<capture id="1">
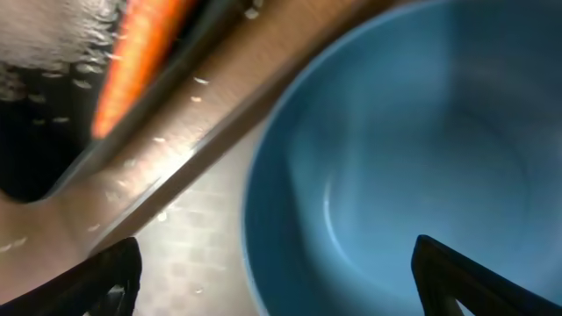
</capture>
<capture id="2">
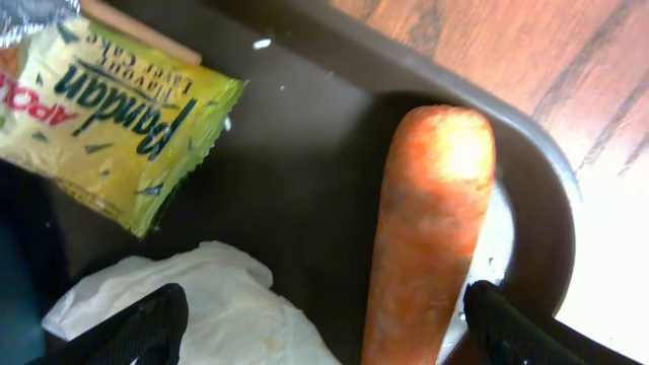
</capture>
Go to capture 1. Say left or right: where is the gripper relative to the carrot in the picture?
right

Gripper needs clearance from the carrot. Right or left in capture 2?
left

